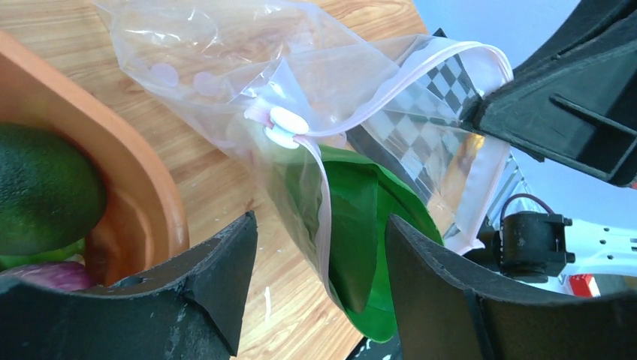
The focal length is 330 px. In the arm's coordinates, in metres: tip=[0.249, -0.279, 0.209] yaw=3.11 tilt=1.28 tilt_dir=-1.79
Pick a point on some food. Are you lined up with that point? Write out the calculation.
Food: pixel (52, 185)
Going straight down, the gripper lands at: (209, 257)
Offset right in the image ≈ -0.105 m
Offset up in the image ≈ 0.010 m
Image right, in the arm's axes = (cos(yaw), sin(yaw)) = (cos(3.11), sin(3.11)) = (-1.000, 0.032)
Image up, in the arm's axes = (-sin(yaw), cos(yaw)) = (-0.032, -1.000)
Move = offset right × image right + offset up × image up = -0.105 × (-1.000, 0.032) + 0.010 × (-0.032, -1.000) = (0.105, -0.013) m
Goal = tip + move = (0.249, -0.279) + (0.105, -0.013) = (0.354, -0.292) m
Distance to move = √(0.105² + (-0.013)²) = 0.106 m
Lined up (within 0.02 m)? 0.106 ≥ 0.02, so no
